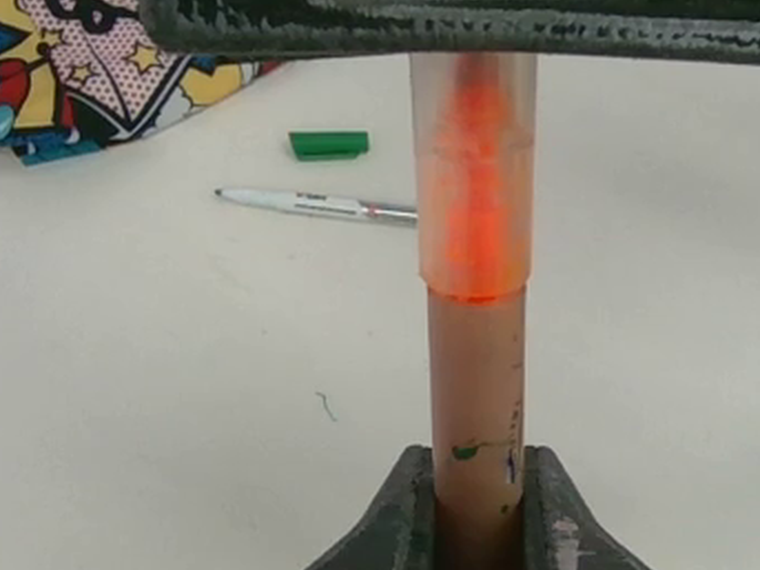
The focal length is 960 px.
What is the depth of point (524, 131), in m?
0.10
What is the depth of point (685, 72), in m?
0.57
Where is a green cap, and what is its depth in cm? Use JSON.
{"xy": [313, 143], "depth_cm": 50.2}
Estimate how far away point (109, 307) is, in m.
0.45
